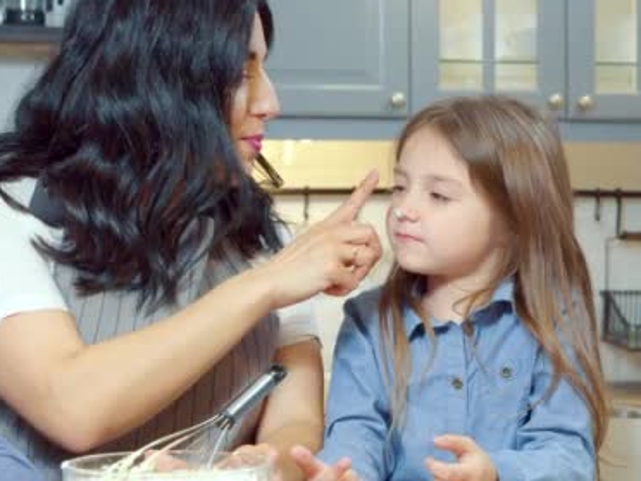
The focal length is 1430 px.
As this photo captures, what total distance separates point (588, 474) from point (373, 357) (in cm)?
32

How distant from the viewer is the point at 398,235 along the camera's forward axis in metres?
1.81

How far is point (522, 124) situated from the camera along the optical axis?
1.85 metres

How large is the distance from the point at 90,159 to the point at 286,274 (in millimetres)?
321

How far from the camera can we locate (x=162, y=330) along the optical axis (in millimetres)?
1433

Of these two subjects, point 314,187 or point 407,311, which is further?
point 314,187

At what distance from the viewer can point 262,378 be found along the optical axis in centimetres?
124

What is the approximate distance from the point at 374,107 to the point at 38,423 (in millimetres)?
1697

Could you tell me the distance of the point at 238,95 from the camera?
1686mm

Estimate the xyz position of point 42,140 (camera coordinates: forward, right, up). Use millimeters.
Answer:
(1699, -330, 119)

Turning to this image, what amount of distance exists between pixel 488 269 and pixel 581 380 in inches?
8.7

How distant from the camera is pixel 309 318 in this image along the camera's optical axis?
174 cm

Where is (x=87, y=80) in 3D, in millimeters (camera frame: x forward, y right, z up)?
(1668, -272, 187)

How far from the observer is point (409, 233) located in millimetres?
1797

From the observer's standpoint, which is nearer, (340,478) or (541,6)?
(340,478)

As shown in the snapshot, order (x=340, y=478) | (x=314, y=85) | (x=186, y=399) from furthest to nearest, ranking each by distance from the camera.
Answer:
(x=314, y=85) > (x=186, y=399) > (x=340, y=478)

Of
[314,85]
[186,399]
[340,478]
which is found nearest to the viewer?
[340,478]

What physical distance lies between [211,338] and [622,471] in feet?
2.28

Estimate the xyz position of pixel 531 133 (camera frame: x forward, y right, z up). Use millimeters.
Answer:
(1844, 274, 139)

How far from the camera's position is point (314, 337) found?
175 centimetres

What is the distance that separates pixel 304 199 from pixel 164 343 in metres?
1.97

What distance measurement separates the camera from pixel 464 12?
311 centimetres
